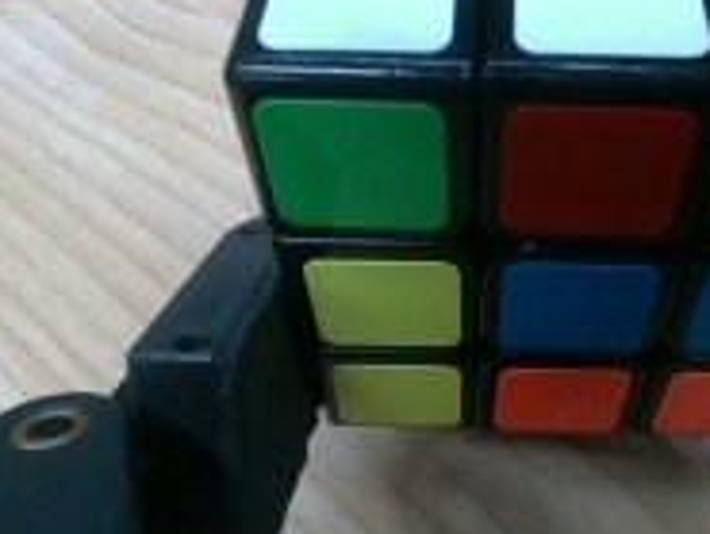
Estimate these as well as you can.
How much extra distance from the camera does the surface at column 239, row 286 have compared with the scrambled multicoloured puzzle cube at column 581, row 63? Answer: 2.1 cm
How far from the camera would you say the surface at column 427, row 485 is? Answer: 11.9 cm
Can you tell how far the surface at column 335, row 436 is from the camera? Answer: 12.6 cm
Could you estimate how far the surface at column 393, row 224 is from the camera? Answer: 6.9 cm
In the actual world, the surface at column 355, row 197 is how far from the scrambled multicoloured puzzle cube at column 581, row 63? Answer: 2.1 cm
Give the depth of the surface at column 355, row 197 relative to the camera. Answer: 6.7 cm
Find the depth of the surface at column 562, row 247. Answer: 6.8 cm
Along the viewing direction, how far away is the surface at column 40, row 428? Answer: 6.9 cm
